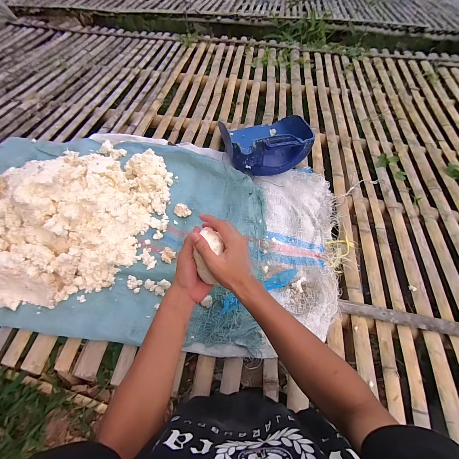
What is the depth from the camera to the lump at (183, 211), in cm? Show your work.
Edges: (173, 211), (191, 211)
True size across the line of sight ≈ 5.8 cm
Size in pixels = 191 - 173 = 18 px
Focal length ≈ 230 px
Distance from the camera = focal length × true size / size in pixels = 230 × 5.8 / 18 = 74.1 cm
